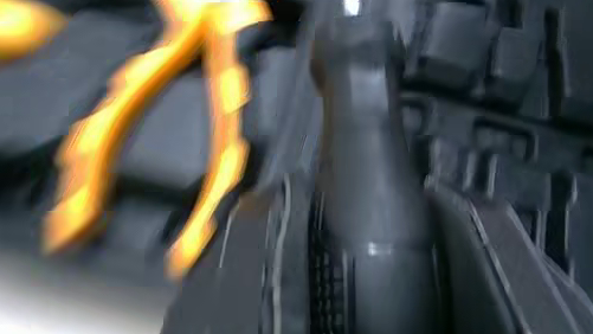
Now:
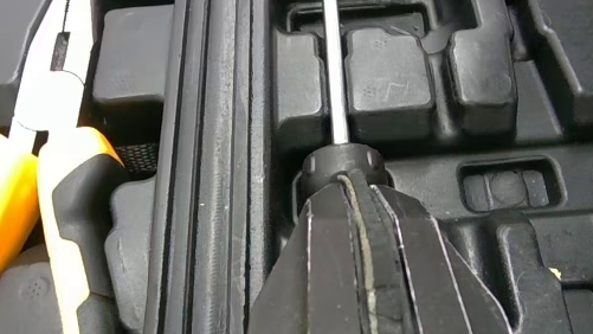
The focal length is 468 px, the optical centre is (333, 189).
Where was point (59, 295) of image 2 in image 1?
[222, 99]
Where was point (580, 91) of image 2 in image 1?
[568, 95]
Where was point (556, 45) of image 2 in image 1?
[564, 60]
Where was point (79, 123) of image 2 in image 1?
out of view
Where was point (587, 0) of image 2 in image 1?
out of view
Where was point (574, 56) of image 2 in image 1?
[572, 72]
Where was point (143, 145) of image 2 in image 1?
[278, 28]
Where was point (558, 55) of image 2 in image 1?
[563, 67]
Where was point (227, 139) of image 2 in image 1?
hidden
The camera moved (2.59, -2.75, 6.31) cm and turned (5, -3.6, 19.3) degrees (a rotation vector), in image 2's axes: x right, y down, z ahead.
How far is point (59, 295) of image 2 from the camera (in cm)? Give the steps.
Same point in image 1: (222, 99)
Lens distortion: small
With the camera's turn undone = (222, 99) rotated by (-5, 3.6, -19.3) degrees = (237, 177)
Parallax in x = 237 - 59 = 178 px
Pixels from centre = 237 - 333 = -96 px
Depth = (focal length * move right - pixels from centre * move ahead) / parallax = (468 * 2.59 - (-96) * 6.31) / 178 = (1212.12 - (-605.76)) / 178 = 1817.88 / 178 = 10.2 cm
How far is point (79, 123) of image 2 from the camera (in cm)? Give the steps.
Same point in image 1: out of view, so can't triangulate
Depth ~ 12.4 cm
